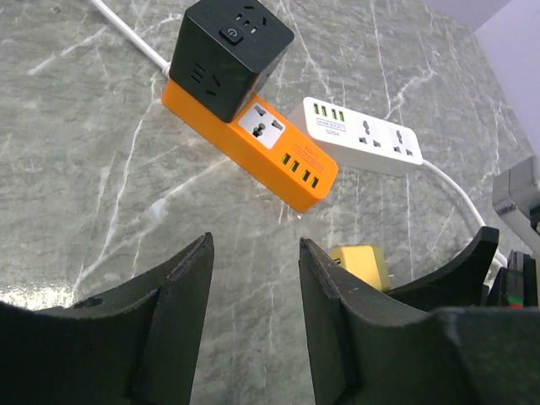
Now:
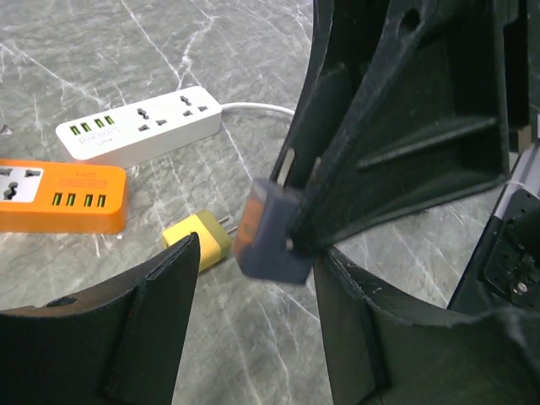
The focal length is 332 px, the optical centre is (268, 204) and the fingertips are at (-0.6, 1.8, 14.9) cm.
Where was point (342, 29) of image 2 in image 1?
out of view
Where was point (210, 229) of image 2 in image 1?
[378, 263]
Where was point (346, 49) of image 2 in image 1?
out of view
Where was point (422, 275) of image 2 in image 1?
out of view
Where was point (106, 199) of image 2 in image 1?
[318, 183]
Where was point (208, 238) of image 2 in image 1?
[374, 270]
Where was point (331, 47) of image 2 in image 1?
out of view
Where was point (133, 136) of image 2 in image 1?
[353, 142]
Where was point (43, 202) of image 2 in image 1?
[276, 154]
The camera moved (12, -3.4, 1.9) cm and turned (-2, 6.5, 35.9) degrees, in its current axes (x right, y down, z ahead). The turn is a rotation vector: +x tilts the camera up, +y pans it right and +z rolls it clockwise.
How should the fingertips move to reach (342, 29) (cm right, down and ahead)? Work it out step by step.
Same point in image 1: out of view, so can't triangulate
Estimated depth ≈ 12.9 cm
Right of the camera = (x − centre x) × depth ÷ focal length = (342 − 268) × 12.9 ÷ 332 = 2.9 cm
Down from the camera = (y − centre y) × depth ÷ focal length = (29 − 204) × 12.9 ÷ 332 = -6.8 cm
Offset = (right, down, depth) − fingertips = (2.9, -6.8, 12.9) − (-0.6, 1.8, 14.9) = (3.5, -8.6, -2.0) cm
Between the fingers? no
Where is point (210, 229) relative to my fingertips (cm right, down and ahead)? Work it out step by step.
Same point in image 1: (378, 263)
Lens distortion: small
Corrected for the turn = (378, 263) rotated by (2, -6.5, -35.9) degrees = (349, 188)
Parallax in x = 349 − 210 = 139 px
Pixels from centre = 349 − 268 = 81 px
Depth = (focal length × move right − pixels from centre × move ahead) ÷ parallax = (332 × 12 − 81 × 1.9) ÷ 139 = (3984 − 153.9) ÷ 139 = 3830.1 ÷ 139 = 27.6 cm
Right of the camera = (x − centre x) × depth ÷ focal length = (210 − 268) × 27.6 ÷ 332 = -4.8 cm
Down from the camera = (y − centre y) × depth ÷ focal length = (229 − 204) × 27.6 ÷ 332 = 2.1 cm
Offset = (right, down, depth) − fingertips = (-4.8, 2.1, 27.6) − (-0.6, 1.8, 14.9) = (-4.2, 0.3, 12.7) cm
Between the fingers? no
